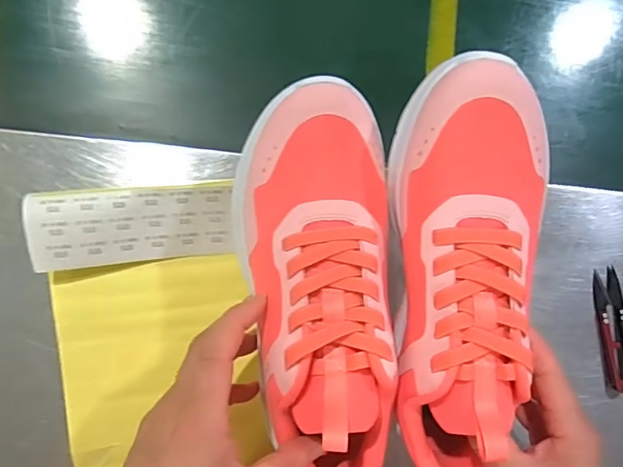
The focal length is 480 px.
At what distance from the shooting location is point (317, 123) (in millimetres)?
278

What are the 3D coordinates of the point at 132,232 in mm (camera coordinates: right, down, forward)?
(-121, 0, 347)

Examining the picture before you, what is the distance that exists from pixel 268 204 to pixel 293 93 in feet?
0.211

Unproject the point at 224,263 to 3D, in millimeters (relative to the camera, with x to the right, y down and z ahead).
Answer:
(-62, 23, 361)

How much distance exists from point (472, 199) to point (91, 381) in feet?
0.933

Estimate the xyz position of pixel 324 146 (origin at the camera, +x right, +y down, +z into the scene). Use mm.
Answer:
(8, -48, 278)

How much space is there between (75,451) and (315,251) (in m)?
0.231

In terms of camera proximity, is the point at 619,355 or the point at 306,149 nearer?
the point at 306,149

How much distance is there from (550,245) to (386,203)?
0.311 meters

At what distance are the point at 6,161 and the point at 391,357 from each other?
2.752 ft

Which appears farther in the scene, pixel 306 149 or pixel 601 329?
pixel 601 329

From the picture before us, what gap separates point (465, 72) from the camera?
24.3 centimetres

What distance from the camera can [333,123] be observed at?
0.910 ft

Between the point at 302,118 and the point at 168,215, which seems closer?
the point at 302,118

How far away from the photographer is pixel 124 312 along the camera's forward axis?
1.144ft

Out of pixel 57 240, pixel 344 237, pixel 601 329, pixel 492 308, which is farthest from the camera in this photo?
pixel 601 329

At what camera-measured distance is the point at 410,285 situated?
26.6 centimetres

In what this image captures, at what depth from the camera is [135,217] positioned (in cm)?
34.5

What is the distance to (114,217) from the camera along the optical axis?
341 mm

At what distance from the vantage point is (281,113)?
28.4 centimetres

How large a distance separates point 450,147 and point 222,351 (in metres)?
0.157

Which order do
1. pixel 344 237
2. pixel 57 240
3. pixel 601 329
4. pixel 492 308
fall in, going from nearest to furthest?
pixel 492 308 < pixel 344 237 < pixel 57 240 < pixel 601 329

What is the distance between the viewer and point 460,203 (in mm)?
243
